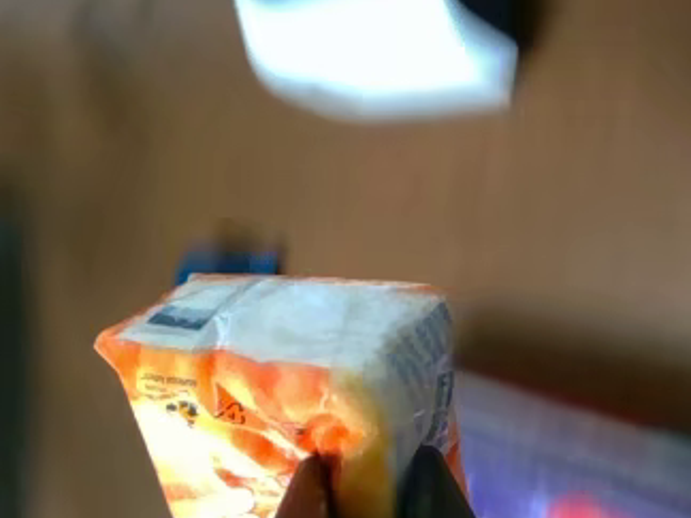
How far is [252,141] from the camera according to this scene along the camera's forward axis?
347mm

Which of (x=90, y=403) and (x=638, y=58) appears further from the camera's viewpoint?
(x=90, y=403)

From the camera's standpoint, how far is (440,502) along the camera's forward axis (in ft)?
0.248

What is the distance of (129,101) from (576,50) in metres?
0.284

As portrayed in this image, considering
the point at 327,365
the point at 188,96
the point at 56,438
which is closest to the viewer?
the point at 327,365

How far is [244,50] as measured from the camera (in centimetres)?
35.0

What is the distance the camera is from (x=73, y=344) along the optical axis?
0.482 meters

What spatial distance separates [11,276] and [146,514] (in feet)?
0.765

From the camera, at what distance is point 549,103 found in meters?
0.240

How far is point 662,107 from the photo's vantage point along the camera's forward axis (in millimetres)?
214

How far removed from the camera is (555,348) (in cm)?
24.2

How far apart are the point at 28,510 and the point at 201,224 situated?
1.049 ft

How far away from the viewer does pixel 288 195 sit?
0.331 m

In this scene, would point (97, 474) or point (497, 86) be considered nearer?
point (497, 86)

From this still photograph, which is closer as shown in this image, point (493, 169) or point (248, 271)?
point (493, 169)

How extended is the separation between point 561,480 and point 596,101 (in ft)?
0.432

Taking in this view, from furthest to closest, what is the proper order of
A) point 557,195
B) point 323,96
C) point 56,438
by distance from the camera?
point 56,438 → point 323,96 → point 557,195

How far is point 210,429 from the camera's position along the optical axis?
99 millimetres

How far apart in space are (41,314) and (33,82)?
0.172 m

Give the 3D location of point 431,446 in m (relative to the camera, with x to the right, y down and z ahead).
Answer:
(0.012, 0.025, 0.093)

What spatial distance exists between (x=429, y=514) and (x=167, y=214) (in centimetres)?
34.9

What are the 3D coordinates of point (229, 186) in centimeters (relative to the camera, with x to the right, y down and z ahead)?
(-6.0, -3.8, 36.1)

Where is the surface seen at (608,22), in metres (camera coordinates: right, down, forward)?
(0.087, -0.078, 0.225)
